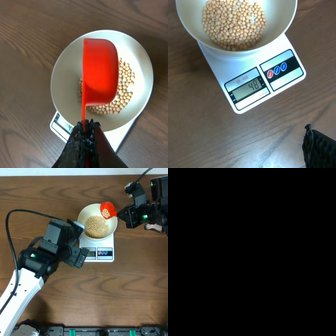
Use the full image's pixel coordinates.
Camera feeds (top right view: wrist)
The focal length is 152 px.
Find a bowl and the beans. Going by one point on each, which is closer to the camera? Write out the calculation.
Bowl: pixel (188, 23), depth ≈ 21.7 cm
Beans: pixel (233, 23), depth ≈ 25.8 cm
Depths: 21.7 < 25.8
Closer: bowl
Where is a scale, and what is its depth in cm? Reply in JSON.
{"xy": [265, 79], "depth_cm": 27.5}
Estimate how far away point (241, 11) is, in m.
0.266
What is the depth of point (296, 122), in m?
0.278
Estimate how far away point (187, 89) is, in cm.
28.9
